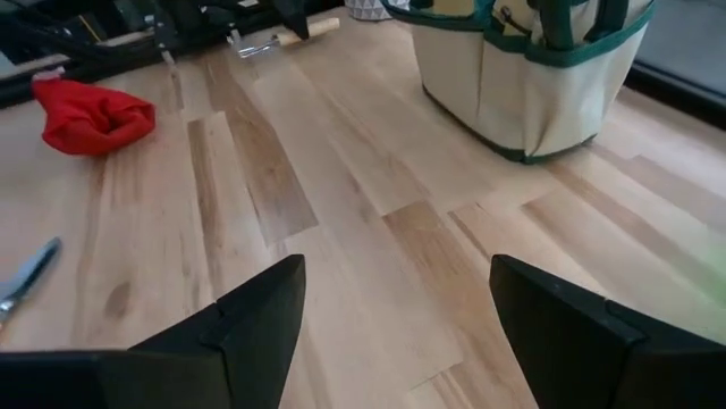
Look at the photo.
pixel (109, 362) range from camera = 3.5 cm
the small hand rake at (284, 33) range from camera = 52.6 cm
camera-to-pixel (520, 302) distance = 8.9 cm
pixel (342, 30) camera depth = 54.4 cm
